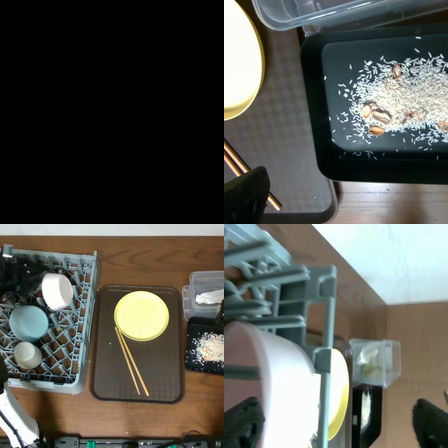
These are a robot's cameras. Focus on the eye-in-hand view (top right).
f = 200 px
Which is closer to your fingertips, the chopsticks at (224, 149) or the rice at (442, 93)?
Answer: The rice.
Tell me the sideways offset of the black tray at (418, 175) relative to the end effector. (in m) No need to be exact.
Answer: Right 0.07 m.
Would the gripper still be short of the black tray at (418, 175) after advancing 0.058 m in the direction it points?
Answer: Yes.
